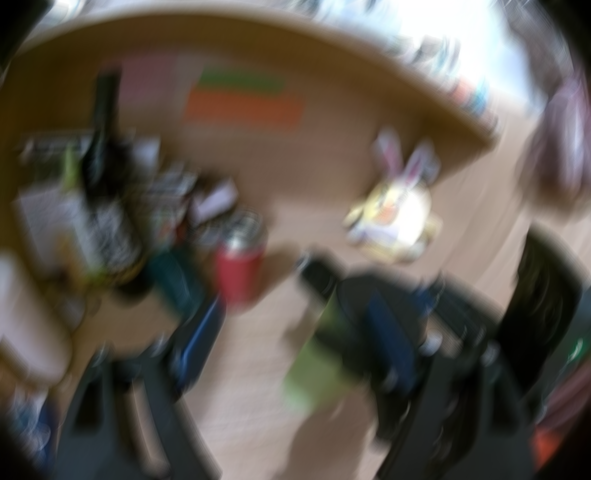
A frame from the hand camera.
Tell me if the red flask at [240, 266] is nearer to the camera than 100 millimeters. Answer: no
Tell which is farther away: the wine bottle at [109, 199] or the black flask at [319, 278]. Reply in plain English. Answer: The black flask is the more distant one.
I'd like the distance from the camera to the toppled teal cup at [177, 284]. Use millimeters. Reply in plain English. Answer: Around 246 millimeters.
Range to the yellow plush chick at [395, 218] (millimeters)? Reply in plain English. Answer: It's 439 millimeters away.
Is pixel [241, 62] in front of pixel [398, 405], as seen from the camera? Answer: no
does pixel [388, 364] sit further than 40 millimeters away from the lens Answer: yes
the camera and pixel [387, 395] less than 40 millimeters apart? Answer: no
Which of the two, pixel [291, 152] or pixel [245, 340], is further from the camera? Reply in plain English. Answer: My answer is pixel [291, 152].
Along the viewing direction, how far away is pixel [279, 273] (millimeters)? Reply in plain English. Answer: Its depth is about 393 millimeters.
